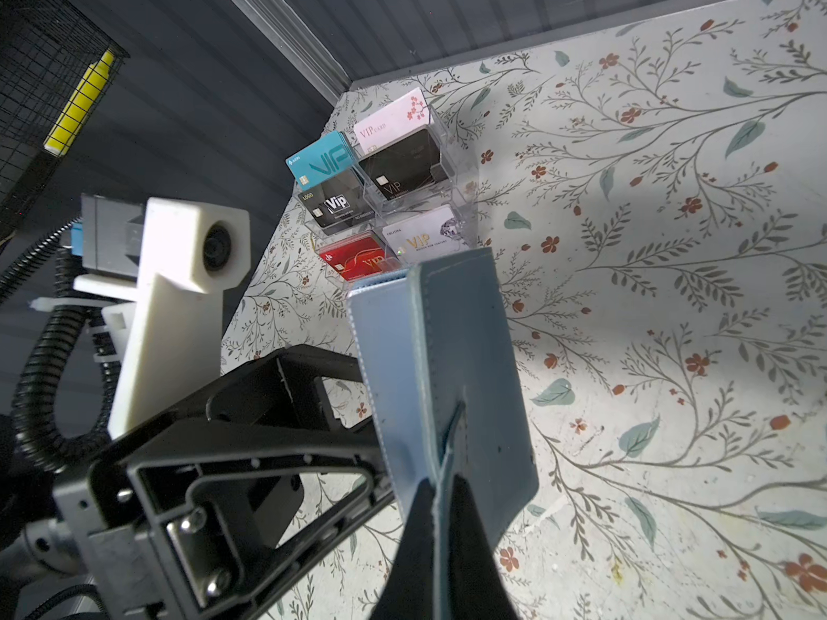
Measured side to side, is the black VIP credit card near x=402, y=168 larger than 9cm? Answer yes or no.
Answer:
No.
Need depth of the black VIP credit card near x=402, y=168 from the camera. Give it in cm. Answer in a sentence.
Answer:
The z-distance from the camera to the black VIP credit card near x=402, y=168 is 35.6cm.
